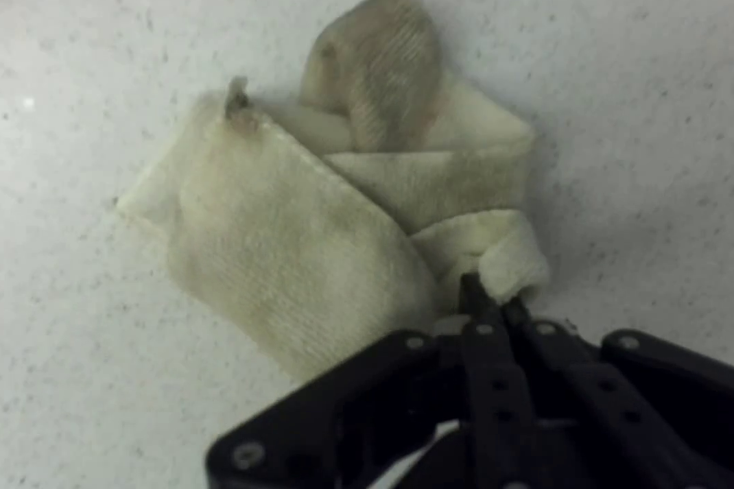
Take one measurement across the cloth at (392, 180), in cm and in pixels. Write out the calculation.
Actual size ≈ 13.9 cm
Endpoints: (194, 296), (509, 112)
Size in the image = √((509 - 194)² + (296 - 112)²) = 365 px
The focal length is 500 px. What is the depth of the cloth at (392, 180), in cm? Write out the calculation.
Depth = focal length × actual size / size in the image = 500 × 13.9 / 365 = 19.0 cm
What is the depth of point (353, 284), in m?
0.17
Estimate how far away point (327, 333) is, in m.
0.17
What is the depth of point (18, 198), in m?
0.19
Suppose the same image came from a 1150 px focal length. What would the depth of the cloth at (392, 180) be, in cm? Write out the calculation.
Depth = focal length × actual size / size in the image = 1150 × 13.9 / 365 = 43.8 cm
